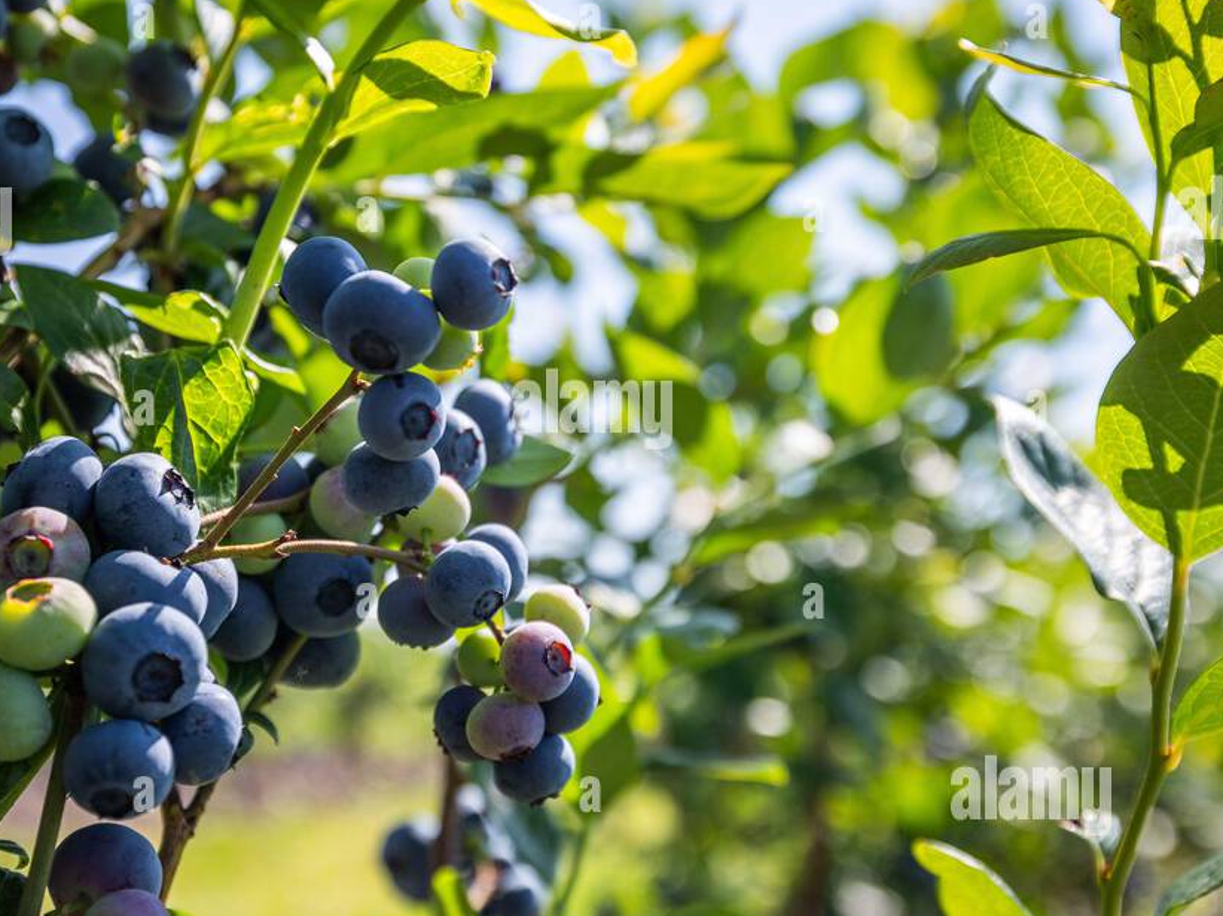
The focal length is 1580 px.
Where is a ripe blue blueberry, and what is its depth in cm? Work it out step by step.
Pixel: (145, 662)
Opposite edges: (82, 681), (206, 643)
Span in the image = sqrt((206 - 82)^2 + (681 - 643)^2) = 130 px
Physical span ≈ 1.4 cm
Depth = focal length * physical span / span in the image = 1580 * 1.4 / 130 = 17.0 cm
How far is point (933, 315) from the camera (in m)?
0.44
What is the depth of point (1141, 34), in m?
0.23
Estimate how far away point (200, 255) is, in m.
0.27
